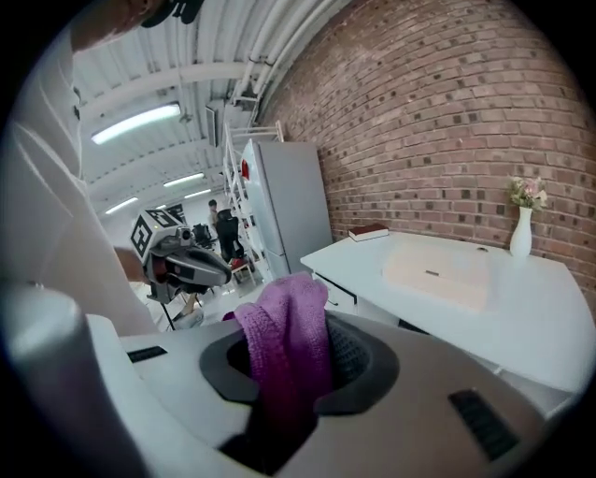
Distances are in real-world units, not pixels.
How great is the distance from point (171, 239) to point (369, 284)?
544mm

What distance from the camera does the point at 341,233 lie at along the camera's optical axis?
128.9 centimetres

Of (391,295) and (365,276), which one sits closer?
(391,295)

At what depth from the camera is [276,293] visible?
97mm

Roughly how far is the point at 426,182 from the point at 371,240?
45.4 centimetres

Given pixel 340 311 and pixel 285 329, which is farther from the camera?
pixel 340 311

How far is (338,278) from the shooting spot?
52.3 cm

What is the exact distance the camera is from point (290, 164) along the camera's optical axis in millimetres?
1020

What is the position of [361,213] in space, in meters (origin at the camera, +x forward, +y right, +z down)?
(1.034, 0.490, -0.197)

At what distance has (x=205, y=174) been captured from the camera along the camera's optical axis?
4.087m

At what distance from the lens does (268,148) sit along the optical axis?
3.014ft

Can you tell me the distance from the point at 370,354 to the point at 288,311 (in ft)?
0.183

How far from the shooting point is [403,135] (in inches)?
22.52

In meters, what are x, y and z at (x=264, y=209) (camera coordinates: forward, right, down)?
(1.019, -0.246, -0.221)

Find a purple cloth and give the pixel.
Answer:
(288, 340)

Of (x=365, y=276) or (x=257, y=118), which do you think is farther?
(x=257, y=118)

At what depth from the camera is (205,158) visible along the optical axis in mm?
3548

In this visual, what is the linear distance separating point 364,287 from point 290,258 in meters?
0.744
